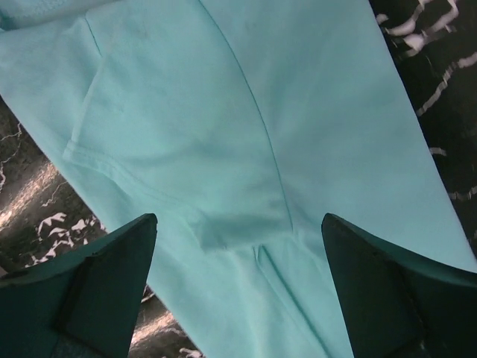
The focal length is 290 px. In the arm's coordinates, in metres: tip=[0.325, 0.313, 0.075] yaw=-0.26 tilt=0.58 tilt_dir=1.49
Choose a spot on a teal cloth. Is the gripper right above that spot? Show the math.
Teal cloth: at (242, 119)
Spot straight below the gripper: (247, 189)
Gap right in the image: about -0.003 m
Gap up in the image: about 0.046 m
Image right, in the arm's axes = (cos(yaw), sin(yaw)) = (cos(-0.26), sin(-0.26)) = (0.966, -0.257)
Image up, in the arm's axes = (-sin(yaw), cos(yaw)) = (0.257, 0.966)
Move = gap right * image right + gap up * image up = -0.003 * (0.966, -0.257) + 0.046 * (0.257, 0.966) = (0.009, 0.045) m
New position = tip + move = (0.325, 0.313) + (0.009, 0.045) = (0.334, 0.358) m
Length of the move = sqrt(0.009^2 + 0.045^2) = 0.046 m
Lined up (within 0.02 m)? 0.046 >= 0.02, so no
